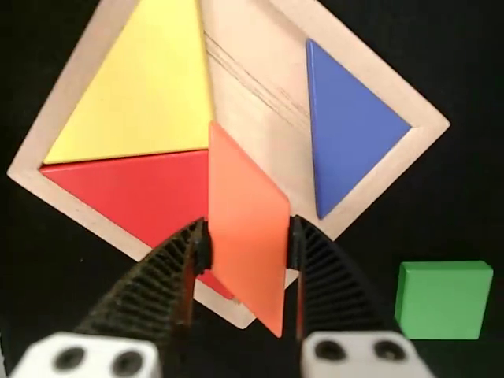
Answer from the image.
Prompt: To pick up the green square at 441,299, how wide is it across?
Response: Around 3.7 centimeters across.

